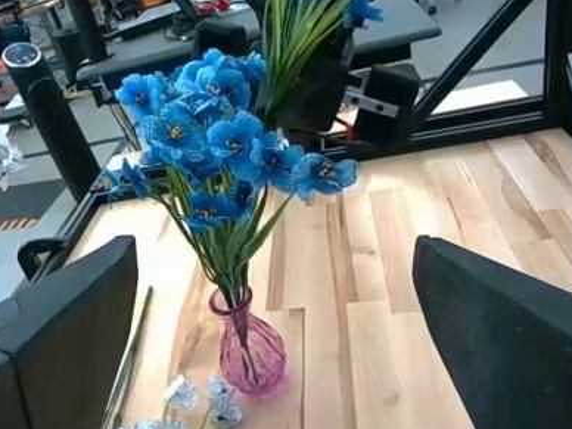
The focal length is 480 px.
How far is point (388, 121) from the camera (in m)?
0.379
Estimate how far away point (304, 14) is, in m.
0.302
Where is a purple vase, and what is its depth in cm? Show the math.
Position in the image: (251, 339)
Edges: (221, 347), (281, 337)
Size in pixels = √((281 − 221)² + (347 − 337)²) = 61 px
True size ≈ 5.4 cm
Depth = focal length × true size / size in pixels = 480 × 5.4 / 61 = 42.5 cm
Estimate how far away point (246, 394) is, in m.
0.428
